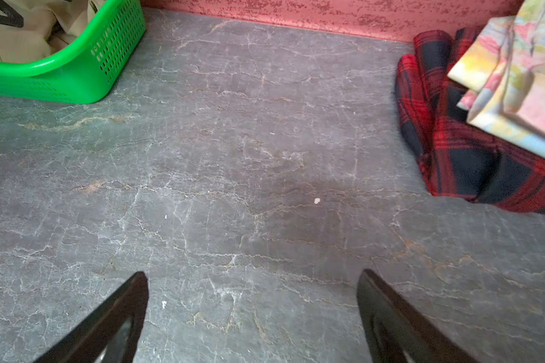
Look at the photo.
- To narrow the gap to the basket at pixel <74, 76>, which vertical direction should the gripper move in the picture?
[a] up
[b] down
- [a] up
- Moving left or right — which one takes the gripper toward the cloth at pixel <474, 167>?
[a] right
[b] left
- [a] right
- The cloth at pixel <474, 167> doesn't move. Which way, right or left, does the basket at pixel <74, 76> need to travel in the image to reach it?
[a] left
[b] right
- [b] right
